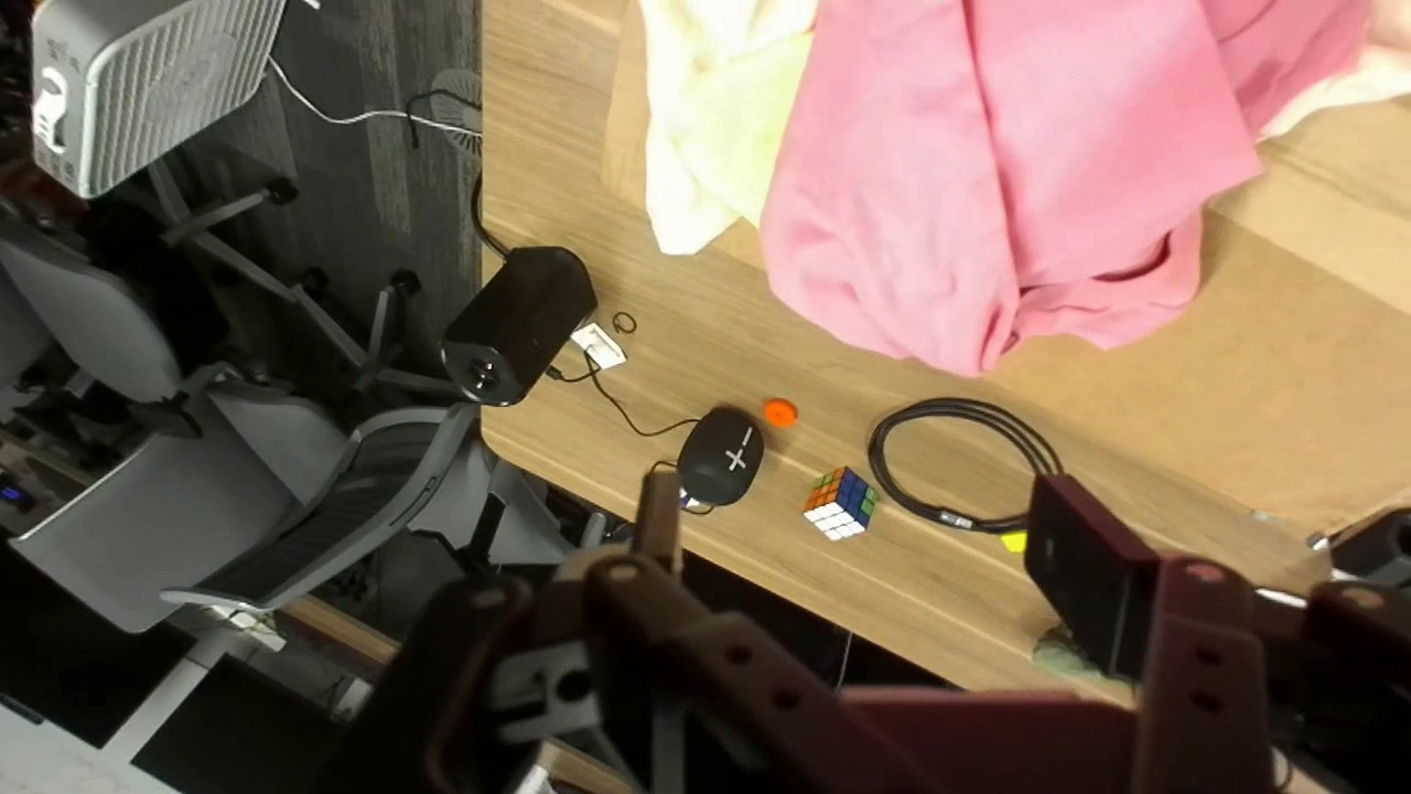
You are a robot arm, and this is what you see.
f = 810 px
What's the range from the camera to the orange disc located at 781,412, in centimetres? 97.6
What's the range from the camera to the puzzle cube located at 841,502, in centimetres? 98.6
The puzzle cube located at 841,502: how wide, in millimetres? 82
